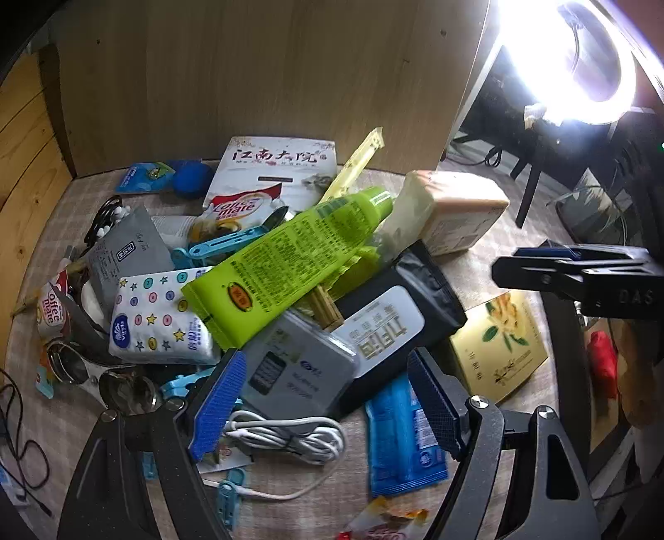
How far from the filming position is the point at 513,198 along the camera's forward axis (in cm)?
35.3

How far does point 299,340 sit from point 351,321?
4.3cm

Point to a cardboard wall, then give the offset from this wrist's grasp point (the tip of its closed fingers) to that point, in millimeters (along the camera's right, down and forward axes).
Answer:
(257, 75), offset (-72, -251, 62)

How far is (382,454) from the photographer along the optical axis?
156 mm

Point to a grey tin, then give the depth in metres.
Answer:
(295, 366), 0.143 metres

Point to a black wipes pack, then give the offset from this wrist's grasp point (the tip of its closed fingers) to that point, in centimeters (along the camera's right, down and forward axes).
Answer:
[394, 316], offset (4.8, -1.2, 4.6)

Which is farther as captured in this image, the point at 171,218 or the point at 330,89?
the point at 330,89

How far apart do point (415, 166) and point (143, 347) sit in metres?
0.337

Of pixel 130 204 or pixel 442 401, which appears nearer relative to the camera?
pixel 442 401

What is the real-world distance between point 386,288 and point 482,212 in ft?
0.378

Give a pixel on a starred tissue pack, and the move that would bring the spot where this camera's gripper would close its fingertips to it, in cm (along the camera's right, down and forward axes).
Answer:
[158, 320], offset (-9.2, -1.5, -1.4)

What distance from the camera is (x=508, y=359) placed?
183 mm

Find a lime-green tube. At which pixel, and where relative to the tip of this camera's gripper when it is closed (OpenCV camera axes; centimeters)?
[286,254], offset (-2.3, -5.2, 1.5)

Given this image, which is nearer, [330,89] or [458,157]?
[330,89]

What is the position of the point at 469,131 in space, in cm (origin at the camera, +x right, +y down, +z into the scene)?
(26.2, -28.1, 35.5)

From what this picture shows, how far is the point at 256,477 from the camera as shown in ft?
0.452

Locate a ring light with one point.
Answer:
(581, 54)

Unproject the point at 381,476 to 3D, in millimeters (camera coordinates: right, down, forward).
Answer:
(40, 143, 148)

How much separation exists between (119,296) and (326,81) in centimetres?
26.8

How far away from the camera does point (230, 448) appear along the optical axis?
5.42 inches

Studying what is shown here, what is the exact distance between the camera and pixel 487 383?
170mm

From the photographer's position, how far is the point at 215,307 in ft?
0.402

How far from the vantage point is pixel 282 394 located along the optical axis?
14.3 cm
